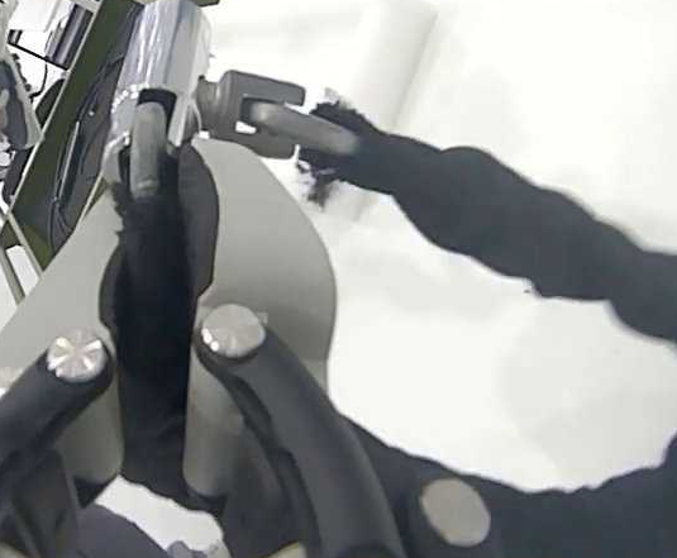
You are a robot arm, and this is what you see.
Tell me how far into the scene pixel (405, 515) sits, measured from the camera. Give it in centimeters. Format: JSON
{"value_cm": 8}
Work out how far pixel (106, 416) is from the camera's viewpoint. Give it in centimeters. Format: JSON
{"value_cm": 8}
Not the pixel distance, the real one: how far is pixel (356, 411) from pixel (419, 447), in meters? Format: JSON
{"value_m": 0.05}
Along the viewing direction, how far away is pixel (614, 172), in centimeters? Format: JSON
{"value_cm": 33}
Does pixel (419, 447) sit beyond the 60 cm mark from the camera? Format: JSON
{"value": false}
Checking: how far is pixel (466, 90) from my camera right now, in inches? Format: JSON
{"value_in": 16}
